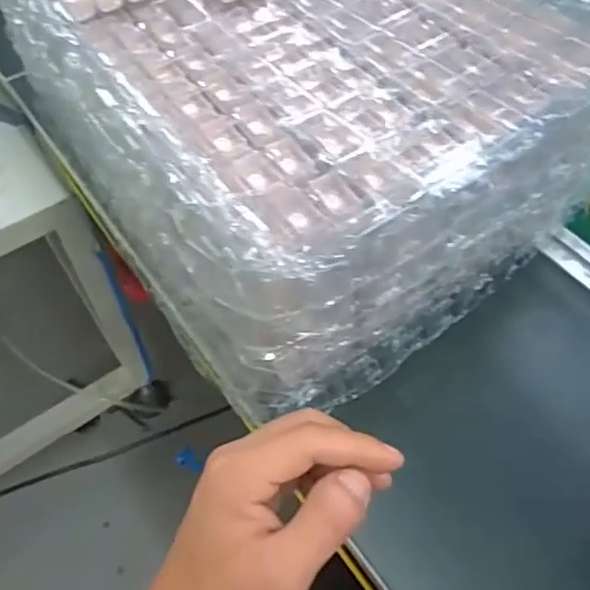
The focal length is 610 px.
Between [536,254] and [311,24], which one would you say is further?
[536,254]

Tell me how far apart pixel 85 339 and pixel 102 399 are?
13.5 centimetres

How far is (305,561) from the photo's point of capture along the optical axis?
0.27 meters

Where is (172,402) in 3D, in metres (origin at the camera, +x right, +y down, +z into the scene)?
(-0.246, 0.212, 1.248)

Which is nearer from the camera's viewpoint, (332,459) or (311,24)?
(332,459)

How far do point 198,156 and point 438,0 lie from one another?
23.8 centimetres

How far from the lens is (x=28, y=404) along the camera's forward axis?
4.038ft

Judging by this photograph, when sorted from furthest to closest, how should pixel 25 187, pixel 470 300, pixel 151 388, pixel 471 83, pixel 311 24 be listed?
pixel 151 388, pixel 25 187, pixel 470 300, pixel 311 24, pixel 471 83

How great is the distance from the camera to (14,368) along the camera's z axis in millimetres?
1207

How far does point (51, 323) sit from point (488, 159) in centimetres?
102.4

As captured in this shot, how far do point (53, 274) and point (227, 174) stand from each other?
842mm

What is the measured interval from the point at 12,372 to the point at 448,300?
3.245ft

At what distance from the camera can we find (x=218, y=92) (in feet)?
1.35

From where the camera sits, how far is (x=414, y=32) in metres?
0.43

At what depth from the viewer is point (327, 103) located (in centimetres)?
40.1

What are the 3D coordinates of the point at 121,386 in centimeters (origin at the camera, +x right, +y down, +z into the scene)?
(-32.5, 16.7, 116.0)

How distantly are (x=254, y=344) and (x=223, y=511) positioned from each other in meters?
0.12

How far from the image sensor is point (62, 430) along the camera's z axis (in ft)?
3.70

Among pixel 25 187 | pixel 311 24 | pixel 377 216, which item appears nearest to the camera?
pixel 377 216

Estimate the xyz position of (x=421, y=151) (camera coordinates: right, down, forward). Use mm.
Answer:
(78, -89, 369)

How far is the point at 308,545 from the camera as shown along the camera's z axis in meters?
0.28

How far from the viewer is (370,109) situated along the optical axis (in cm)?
39.5
